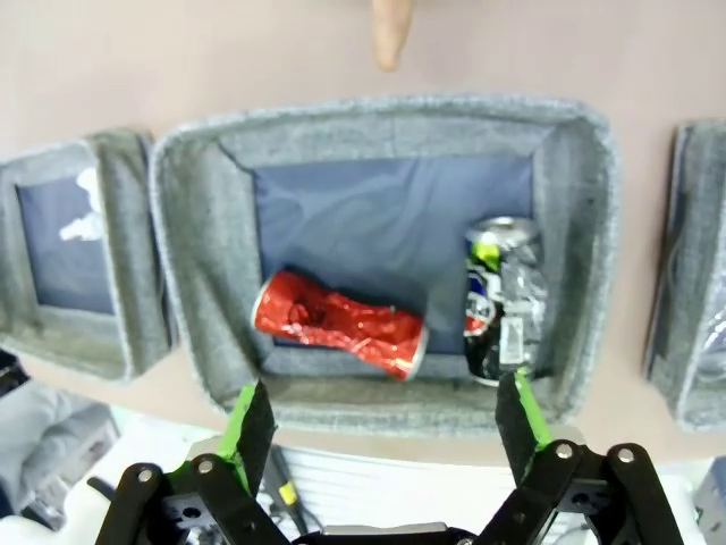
- measured distance the dark can @ (501, 298) to pixel (398, 411) (cm): 10.9
- distance camera to the dark can @ (501, 298) (cm): 26.8
- camera depth of pixel (655, 437) (cm): 32.1
- distance between the red can @ (338, 324) and pixel (267, 232) (cm): 9.6
- pixel (681, 503) vs the red can @ (338, 324) nearer: red can @ (338, 324)
- camera depth of pixel (76, 494) (cm): 43.8
- depth reading for pixel (267, 232) (cm): 32.8
- far object pixel (152, 442) vs pixel (398, 411): pixel (152, 442)
